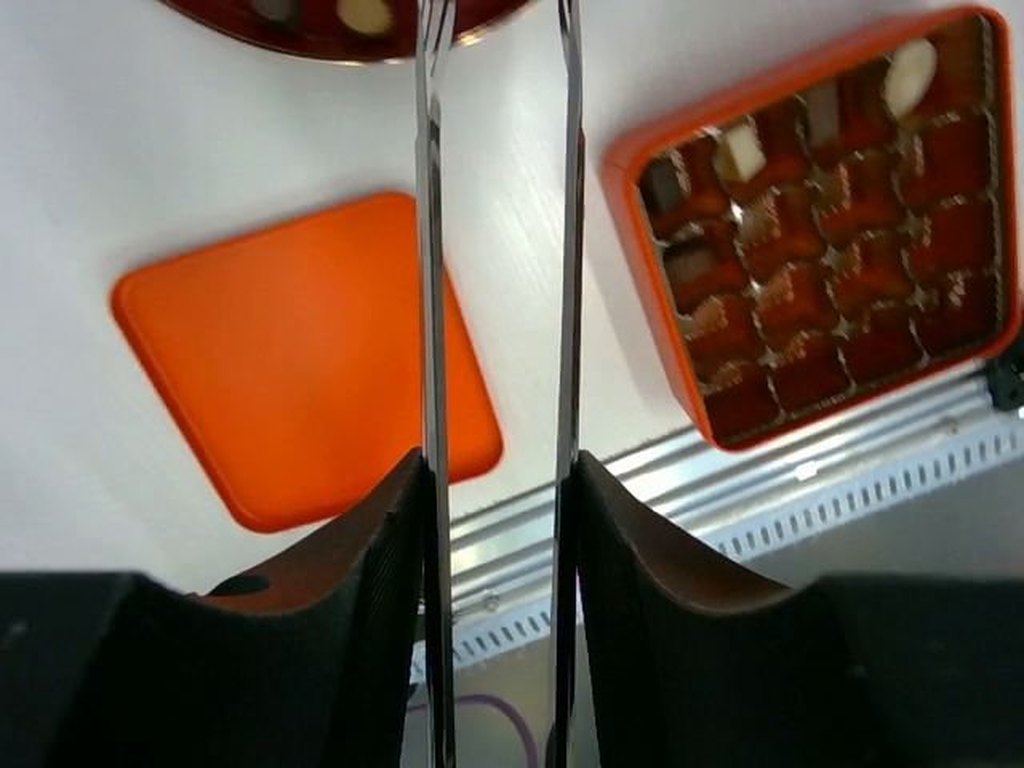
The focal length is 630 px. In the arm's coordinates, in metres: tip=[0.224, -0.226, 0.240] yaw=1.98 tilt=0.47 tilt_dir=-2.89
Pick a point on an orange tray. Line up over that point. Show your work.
Orange tray: pixel (276, 336)
Spot straight below the gripper: (470, 259)
Offset right in the picture ≈ -0.115 m
Offset up in the picture ≈ -0.044 m
Picture right, in the arm's axes = (cos(yaw), sin(yaw)) = (cos(1.98), sin(1.98)) = (-0.398, 0.917)
Picture up, in the arm's axes = (-sin(yaw), cos(yaw)) = (-0.917, -0.398)
Move = offset right × picture right + offset up × picture up = -0.115 × (-0.398, 0.917) + (-0.044) × (-0.917, -0.398) = (0.086, -0.088) m
New position = tip + move = (0.224, -0.226) + (0.086, -0.088) = (0.310, -0.314) m
Distance to move = √(0.086² + (-0.088)²) = 0.123 m
Lined up before the move (within 0.02 m)? 0.123 ≥ 0.02, so no
